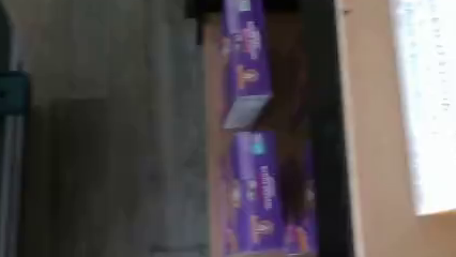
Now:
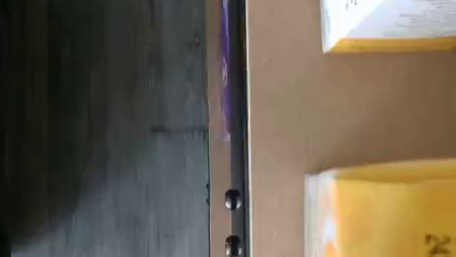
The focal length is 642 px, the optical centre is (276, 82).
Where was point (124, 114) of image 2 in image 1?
[124, 234]
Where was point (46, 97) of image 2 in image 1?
[47, 220]
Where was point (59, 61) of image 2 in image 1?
[60, 183]
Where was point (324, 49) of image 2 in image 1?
[421, 213]
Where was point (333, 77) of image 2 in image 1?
[428, 236]
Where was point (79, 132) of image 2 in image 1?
[79, 254]
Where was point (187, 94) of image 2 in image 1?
[186, 213]
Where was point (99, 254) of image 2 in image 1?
out of view
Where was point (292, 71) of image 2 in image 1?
[396, 232]
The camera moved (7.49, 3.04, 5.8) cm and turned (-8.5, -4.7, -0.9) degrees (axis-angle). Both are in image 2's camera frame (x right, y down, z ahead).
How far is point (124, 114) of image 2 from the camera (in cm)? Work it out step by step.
In image 1: (124, 234)
Lens distortion: small
Without the rotation = (124, 234) rotated by (8.5, 4.7, 0.9) degrees = (180, 133)
Disparity in x = 180 - 124 = 56 px
Pixels from centre = 180 - 276 = -96 px
Depth = (focal length * move right - pixels from centre * move ahead) / disparity = (642 * 7.49 - (-96) * 5.8) / 56 = (4808.58 - (-556.8)) / 56 = 5365.38 / 56 = 95.8 cm
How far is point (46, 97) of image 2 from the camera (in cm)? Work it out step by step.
In image 1: (47, 220)
Lens distortion: small
Without the rotation = (47, 220) rotated by (8.5, 4.7, 0.9) degrees = (107, 117)
Disparity in x = 107 - 46 = 61 px
Pixels from centre = 107 - 276 = -169 px
Depth = (focal length * move right - pixels from centre * move ahead) / disparity = (642 * 7.49 - (-169) * 5.8) / 61 = (4808.58 - (-980.2)) / 61 = 5788.78 / 61 = 94.9 cm
